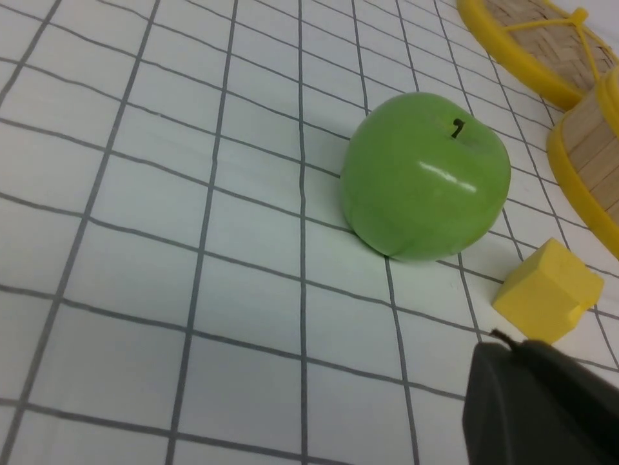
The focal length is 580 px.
Between the spot at <14, 297> and the spot at <485, 274>, the object deeper in the scene is the spot at <485, 274>.
Seen from the camera, the spot at <104, 376> lies at a depth of 7.6 inches.
The camera sees the spot at <358, 378> at a depth of 9.5 inches.
The camera sees the spot at <196, 228> at a depth of 9.9 inches.
Looking at the spot at <222, 93> and the spot at <300, 70>, what sits nearer the lens is the spot at <222, 93>.
The spot at <485, 274> lies at a distance from the spot at <104, 376> of about 8.5 inches.
